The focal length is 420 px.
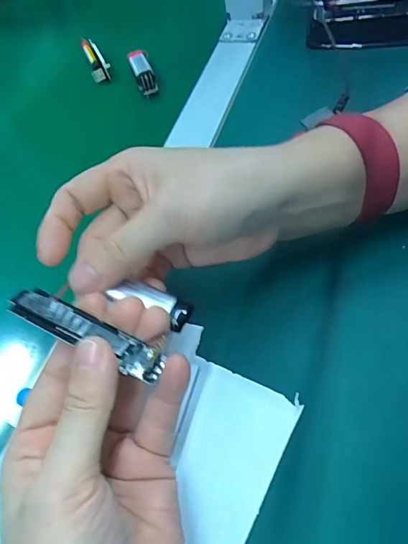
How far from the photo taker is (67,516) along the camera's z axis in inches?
5.15

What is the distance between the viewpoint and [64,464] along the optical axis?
0.138 metres

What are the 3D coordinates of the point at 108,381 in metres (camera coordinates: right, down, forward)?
(-0.035, 0.041, 0.156)

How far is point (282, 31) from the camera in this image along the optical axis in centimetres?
43.6

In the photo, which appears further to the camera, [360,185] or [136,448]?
[360,185]

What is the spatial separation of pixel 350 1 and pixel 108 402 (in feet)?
1.365

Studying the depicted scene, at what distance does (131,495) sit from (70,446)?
45mm

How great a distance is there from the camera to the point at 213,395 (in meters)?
0.224

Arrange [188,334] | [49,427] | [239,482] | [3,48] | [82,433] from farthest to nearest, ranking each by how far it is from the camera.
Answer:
[3,48] > [188,334] > [239,482] > [49,427] > [82,433]

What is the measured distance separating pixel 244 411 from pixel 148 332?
0.250ft

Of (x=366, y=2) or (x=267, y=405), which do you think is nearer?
(x=267, y=405)

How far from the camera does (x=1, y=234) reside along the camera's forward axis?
0.762m

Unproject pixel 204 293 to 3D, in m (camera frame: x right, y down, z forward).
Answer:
(0.000, 0.013, 0.257)

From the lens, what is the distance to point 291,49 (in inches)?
17.94

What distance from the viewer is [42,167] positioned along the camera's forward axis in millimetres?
730

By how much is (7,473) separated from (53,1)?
0.732 meters

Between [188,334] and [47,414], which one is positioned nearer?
[47,414]

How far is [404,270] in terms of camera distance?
9.99 inches

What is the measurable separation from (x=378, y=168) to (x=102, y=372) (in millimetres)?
168

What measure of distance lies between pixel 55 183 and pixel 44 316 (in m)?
0.631

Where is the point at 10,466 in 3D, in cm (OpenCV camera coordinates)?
(-7.4, 7.4, 16.0)

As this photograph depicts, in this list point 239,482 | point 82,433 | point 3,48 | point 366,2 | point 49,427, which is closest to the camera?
point 82,433

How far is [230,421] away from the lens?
216 millimetres
